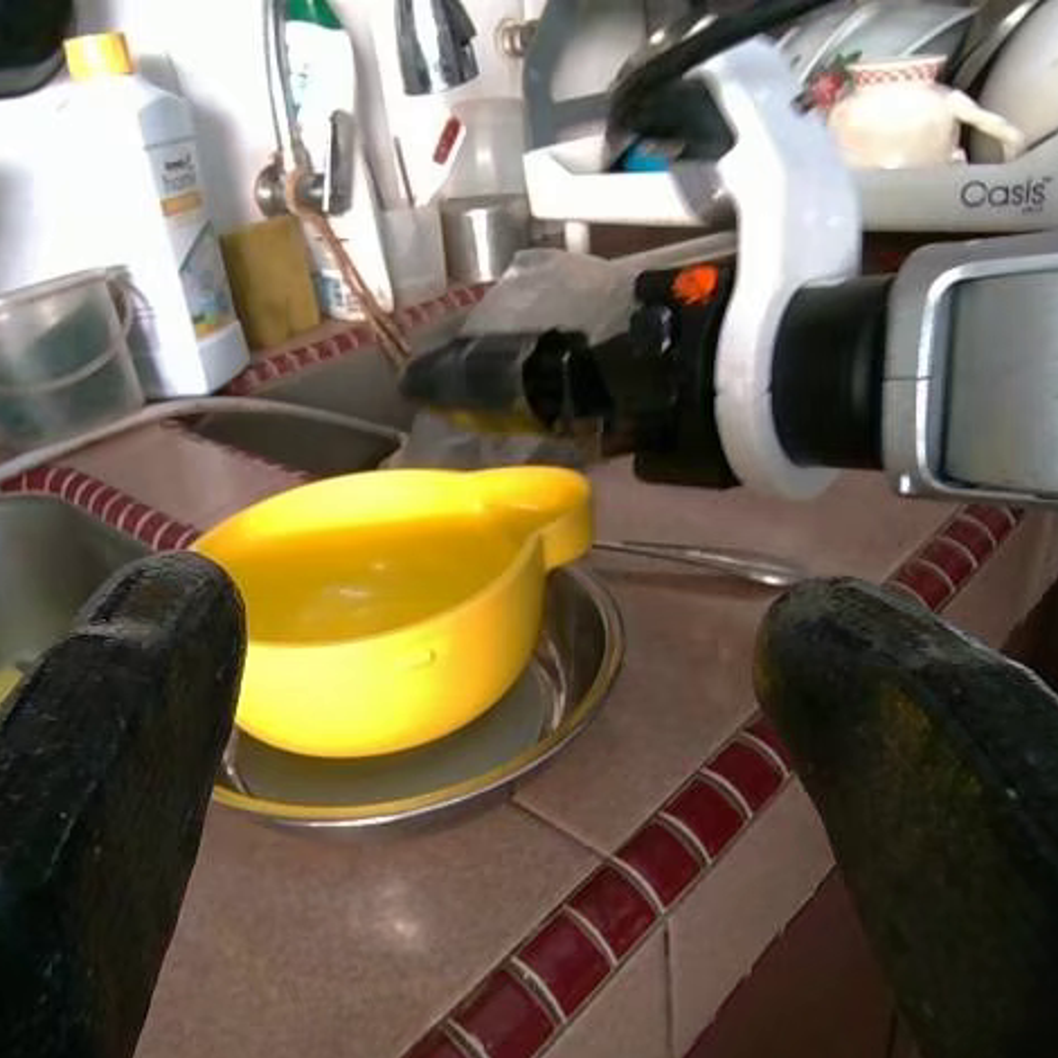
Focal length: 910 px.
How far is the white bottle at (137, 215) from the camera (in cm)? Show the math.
Real size ≈ 8.7 cm
Edges: (74, 231), (203, 200)
Size in pixels = sqrt((203 - 74)^2 + (231 - 200)^2) = 133 px
Distance = focal length * real size / size in pixels = 910 * 8.7 / 133 = 59.5 cm
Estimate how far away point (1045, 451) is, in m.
0.177
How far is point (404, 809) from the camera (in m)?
0.228
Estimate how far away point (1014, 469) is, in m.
0.182
